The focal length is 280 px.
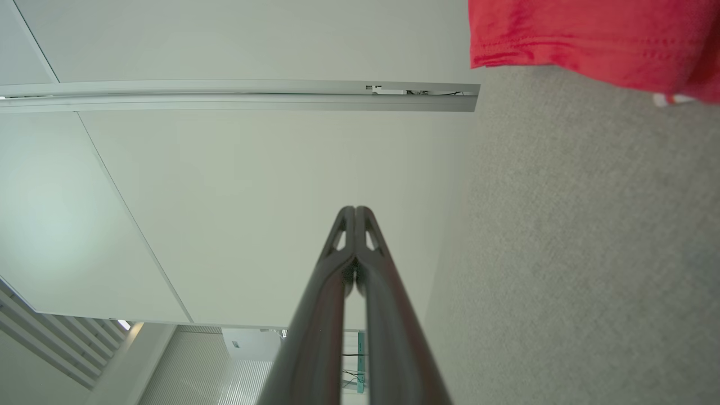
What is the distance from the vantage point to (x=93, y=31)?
0.581 metres

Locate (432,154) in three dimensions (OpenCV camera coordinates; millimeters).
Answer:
(192, -124, 730)

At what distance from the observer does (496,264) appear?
27.1cm

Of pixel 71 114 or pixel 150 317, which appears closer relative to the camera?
pixel 71 114

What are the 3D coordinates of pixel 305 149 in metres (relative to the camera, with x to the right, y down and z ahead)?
(-0.145, -0.137, 0.736)

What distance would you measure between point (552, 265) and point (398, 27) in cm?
55.5

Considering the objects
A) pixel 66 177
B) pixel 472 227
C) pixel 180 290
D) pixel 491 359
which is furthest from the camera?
pixel 180 290

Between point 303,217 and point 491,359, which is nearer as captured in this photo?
point 491,359

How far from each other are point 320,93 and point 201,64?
0.921 ft

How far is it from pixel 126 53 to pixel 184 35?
0.526 feet

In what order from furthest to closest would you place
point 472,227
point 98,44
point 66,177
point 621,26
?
1. point 66,177
2. point 98,44
3. point 472,227
4. point 621,26

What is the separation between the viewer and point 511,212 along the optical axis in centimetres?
24.8

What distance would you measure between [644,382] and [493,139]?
0.230 meters

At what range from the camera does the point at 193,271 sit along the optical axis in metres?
1.041

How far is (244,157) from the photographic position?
0.754m

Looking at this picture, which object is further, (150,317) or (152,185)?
(150,317)

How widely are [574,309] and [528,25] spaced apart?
176 mm

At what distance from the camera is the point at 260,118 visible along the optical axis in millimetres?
691

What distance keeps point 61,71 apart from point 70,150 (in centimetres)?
23.5

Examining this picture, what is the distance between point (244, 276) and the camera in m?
1.046

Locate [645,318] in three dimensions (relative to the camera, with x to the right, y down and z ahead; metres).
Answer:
(0.136, 0.056, 0.125)

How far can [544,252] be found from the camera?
0.653 feet

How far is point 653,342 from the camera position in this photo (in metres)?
0.120
